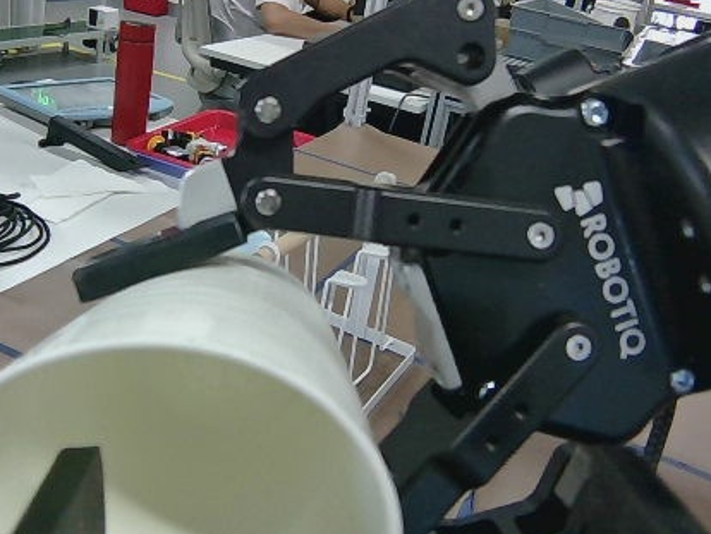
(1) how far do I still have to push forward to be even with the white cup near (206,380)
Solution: I'd say 0.016 m.
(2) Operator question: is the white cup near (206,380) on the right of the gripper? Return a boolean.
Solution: false
